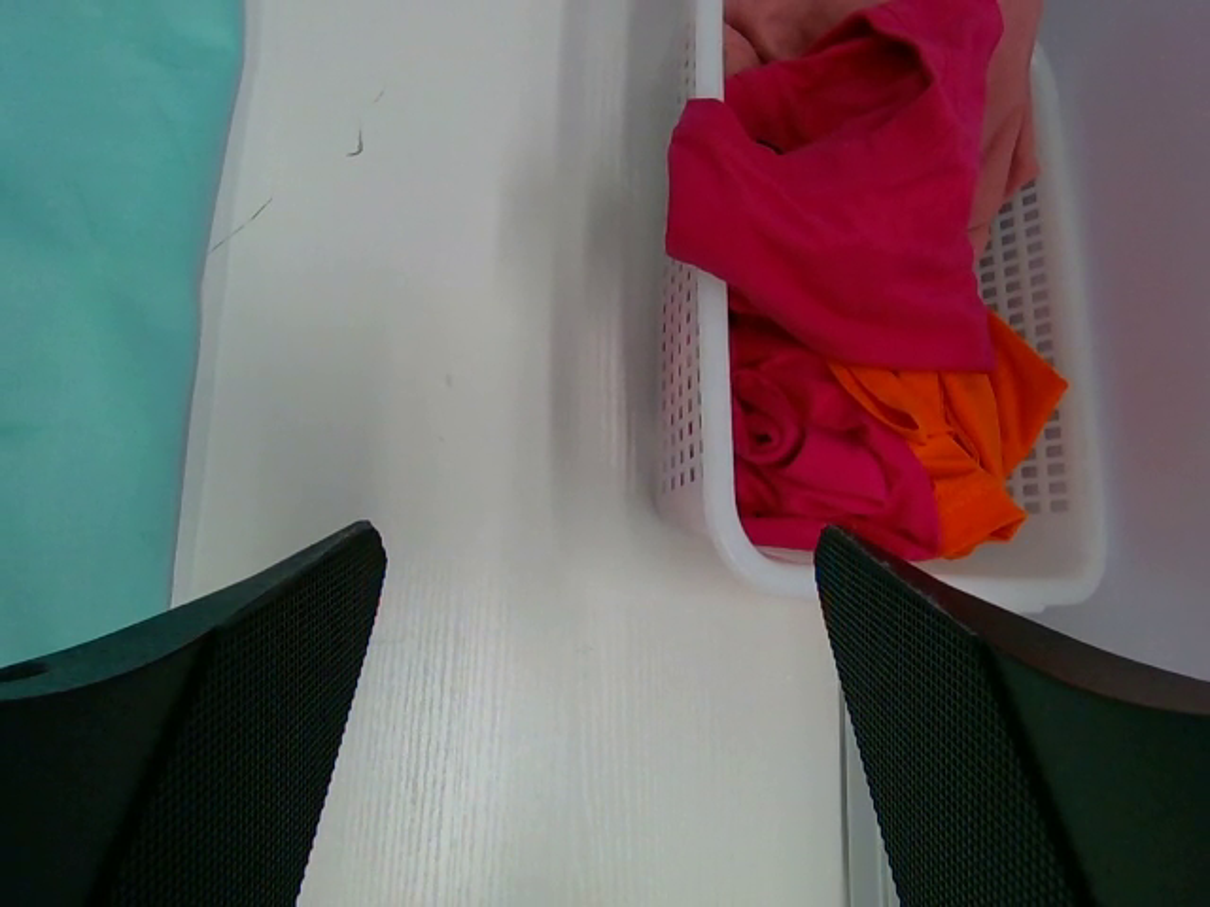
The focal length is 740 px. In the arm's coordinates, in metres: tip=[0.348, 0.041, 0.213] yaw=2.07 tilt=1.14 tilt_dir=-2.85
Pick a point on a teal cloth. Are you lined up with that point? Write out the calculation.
Teal cloth: at (116, 85)
Where the gripper would land if lowered straight down: (412, 583)
Offset right in the image ≈ -0.136 m
Offset up in the image ≈ 0.196 m
Image right, in the arm's axes = (cos(yaw), sin(yaw)) = (cos(2.07), sin(2.07)) = (-0.479, 0.878)
Image up, in the arm's axes = (-sin(yaw), cos(yaw)) = (-0.878, -0.479)
Move = offset right * image right + offset up * image up = -0.136 * (-0.479, 0.878) + 0.196 * (-0.878, -0.479) = (-0.107, -0.213) m
Target = tip + move = (0.348, 0.041) + (-0.107, -0.213) = (0.241, -0.172) m
Distance to move = sqrt((-0.107)^2 + (-0.213)^2) = 0.238 m
Lined up (within 0.02 m)? 0.238 >= 0.02, so no
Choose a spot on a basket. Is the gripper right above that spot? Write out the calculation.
Basket: at (1052, 565)
Where the gripper would land if lowered straight down: (412, 583)
Offset right in the image ≈ 0.316 m
Offset up in the image ≈ 0.013 m
Image right, in the arm's axes = (cos(yaw), sin(yaw)) = (cos(2.07), sin(2.07)) = (-0.479, 0.878)
Image up, in the arm's axes = (-sin(yaw), cos(yaw)) = (-0.878, -0.479)
Move = offset right * image right + offset up * image up = 0.316 * (-0.479, 0.878) + 0.013 * (-0.878, -0.479) = (-0.163, 0.271) m
Target = tip + move = (0.348, 0.041) + (-0.163, 0.271) = (0.185, 0.312) m
Distance to move = sqrt((-0.163)^2 + 0.271^2) = 0.316 m
Lined up (within 0.02 m)? 0.316 >= 0.02, so no
